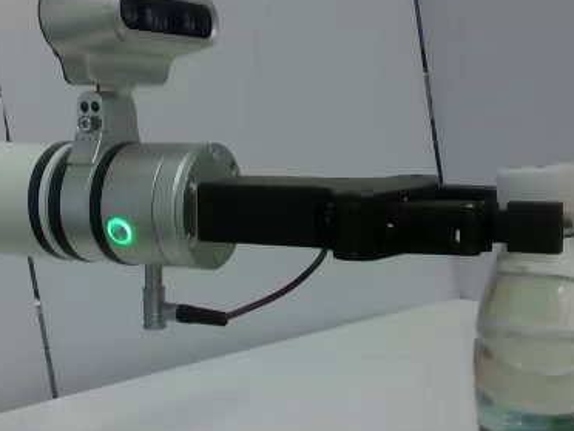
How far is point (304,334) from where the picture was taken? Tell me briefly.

Point (304,334) appears at a camera distance of 90.2 centimetres.

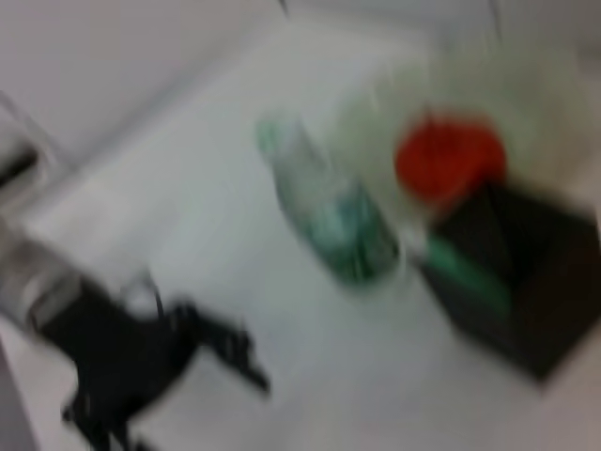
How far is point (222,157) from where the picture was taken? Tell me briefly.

Point (222,157) appears at a camera distance of 70.2 centimetres.

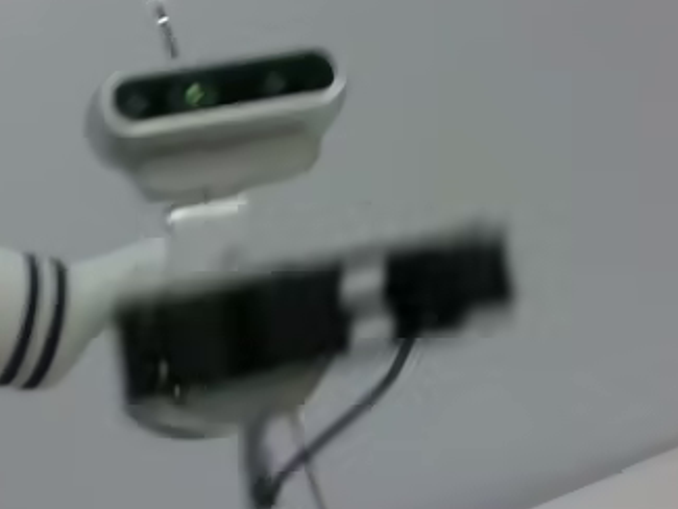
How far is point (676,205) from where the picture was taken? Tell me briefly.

Point (676,205) appears at a camera distance of 93.3 centimetres.

